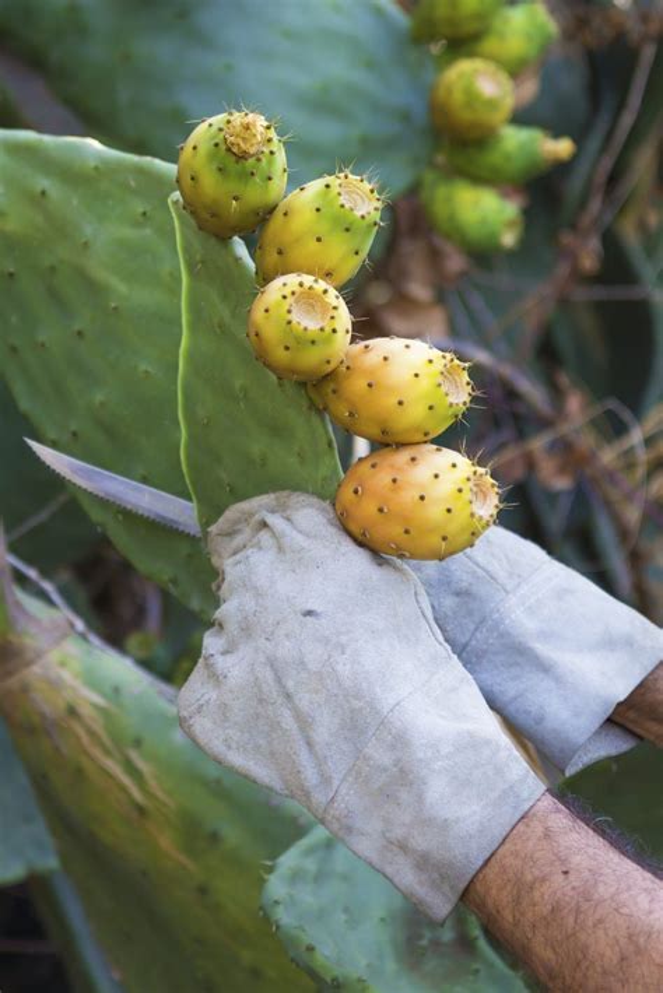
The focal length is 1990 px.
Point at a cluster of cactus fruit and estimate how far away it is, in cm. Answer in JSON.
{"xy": [321, 333], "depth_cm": 86.3}
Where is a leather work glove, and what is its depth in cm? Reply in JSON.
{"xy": [351, 698], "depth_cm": 85.5}
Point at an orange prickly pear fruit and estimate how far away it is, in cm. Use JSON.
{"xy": [395, 390], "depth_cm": 86.9}
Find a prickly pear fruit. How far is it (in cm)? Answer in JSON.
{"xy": [417, 501], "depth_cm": 86.7}
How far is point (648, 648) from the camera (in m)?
0.99
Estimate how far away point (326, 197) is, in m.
0.88
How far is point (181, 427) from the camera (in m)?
1.02
